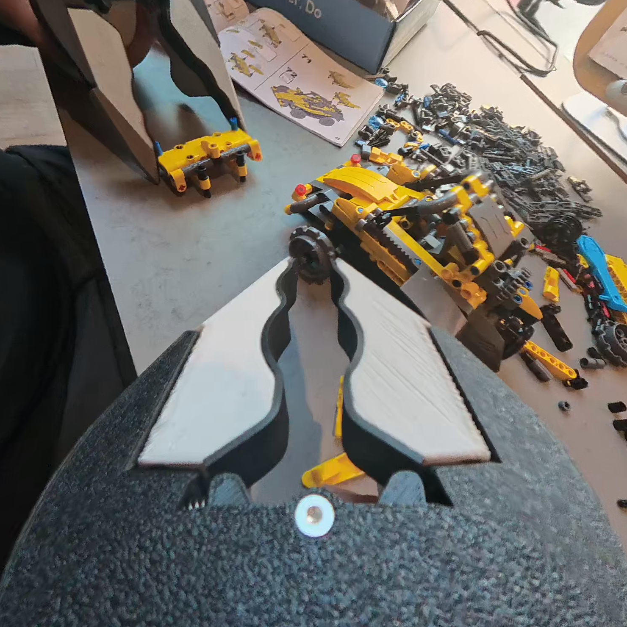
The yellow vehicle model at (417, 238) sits 23.1 cm from the camera.
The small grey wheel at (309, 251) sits 22.7 cm from the camera.
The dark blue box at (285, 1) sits 37.0 cm from the camera.
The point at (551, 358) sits 26.0 cm from the camera.
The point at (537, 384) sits 25.6 cm from the camera.
